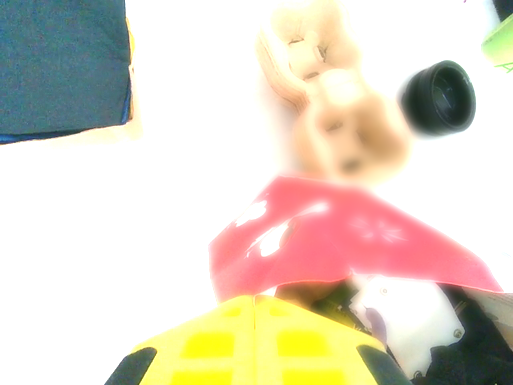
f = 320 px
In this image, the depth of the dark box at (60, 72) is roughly 31cm.
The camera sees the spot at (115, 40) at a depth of 32cm.
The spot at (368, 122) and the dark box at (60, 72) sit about 32cm from each other.
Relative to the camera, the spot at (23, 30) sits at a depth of 31cm.
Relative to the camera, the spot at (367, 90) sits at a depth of 32cm.
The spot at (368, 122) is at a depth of 34cm.
